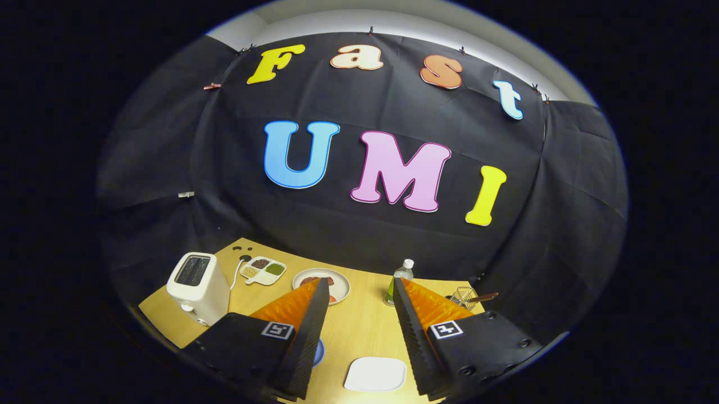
Q1. depth of the spot at (x=422, y=260)
a: 78.8 cm b: 38.3 cm c: 54.9 cm
A1. a

Q2. How far does the spot at (x=253, y=184) sit from the spot at (x=272, y=294)?
a: 57.5 cm b: 34.7 cm
A2. a

Q3. Looking at this photo, what's the depth of the spot at (x=243, y=161)?
a: 40.1 cm b: 72.8 cm
A3. b

Q4. Depth estimate for the spot at (x=292, y=120), please.
a: 66.5 cm b: 113.0 cm
A4. a

Q5. Is the spot at (x=325, y=235) nearer than 30 cm to the camera or not?
a: No b: Yes
A5. a

Q6. What's farther from the viewpoint: the spot at (x=253, y=184) or the spot at (x=272, y=294)?
a: the spot at (x=253, y=184) b: the spot at (x=272, y=294)
A6. a

Q7. From the camera, how far is the spot at (x=263, y=178)?
a: 105.4 cm b: 74.2 cm
A7. b

Q8. How long would a straight line from the spot at (x=325, y=235) to the spot at (x=243, y=161) be?
a: 58.2 cm b: 29.1 cm
A8. a

